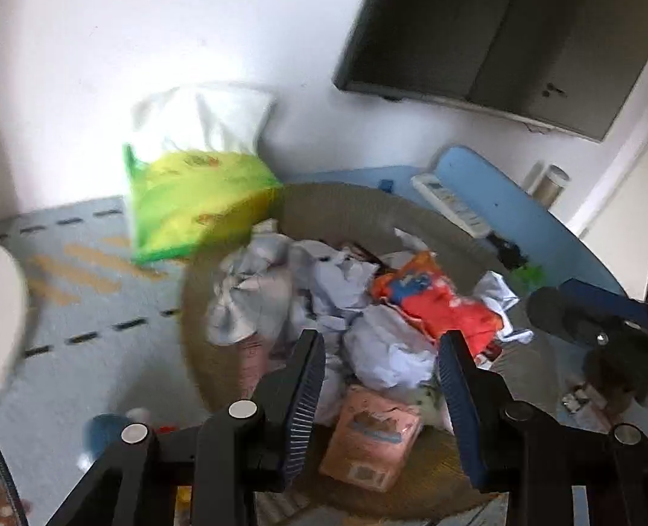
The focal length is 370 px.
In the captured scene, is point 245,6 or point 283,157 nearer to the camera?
point 245,6

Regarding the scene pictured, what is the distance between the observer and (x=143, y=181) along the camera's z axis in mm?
260

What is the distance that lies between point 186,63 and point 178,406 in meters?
0.262

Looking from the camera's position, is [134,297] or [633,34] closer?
[134,297]

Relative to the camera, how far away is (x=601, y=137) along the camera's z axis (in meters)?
0.745

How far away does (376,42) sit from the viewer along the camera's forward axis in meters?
0.238

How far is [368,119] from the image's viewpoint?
0.436m

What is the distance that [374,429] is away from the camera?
0.183 meters

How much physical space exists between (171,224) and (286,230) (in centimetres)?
9.2

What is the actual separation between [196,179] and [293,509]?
241 millimetres

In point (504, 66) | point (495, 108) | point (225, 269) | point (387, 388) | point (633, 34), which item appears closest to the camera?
point (387, 388)

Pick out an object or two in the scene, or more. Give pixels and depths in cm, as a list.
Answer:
- pink tissue pack (371, 434): 18.3 cm
- round woven basket (238, 228): 26.0 cm
- orange snack packet (436, 307): 22.0 cm
- green tissue bag (196, 199): 27.0 cm

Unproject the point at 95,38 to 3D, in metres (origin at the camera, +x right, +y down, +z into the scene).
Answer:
(-0.181, -0.162, 0.202)

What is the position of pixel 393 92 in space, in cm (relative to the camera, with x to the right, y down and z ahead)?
(5.5, -14.2, 28.2)

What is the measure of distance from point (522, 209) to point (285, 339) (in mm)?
393

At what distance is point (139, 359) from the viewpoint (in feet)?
0.751

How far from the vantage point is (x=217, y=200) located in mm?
280

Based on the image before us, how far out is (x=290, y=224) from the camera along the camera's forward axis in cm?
29.8
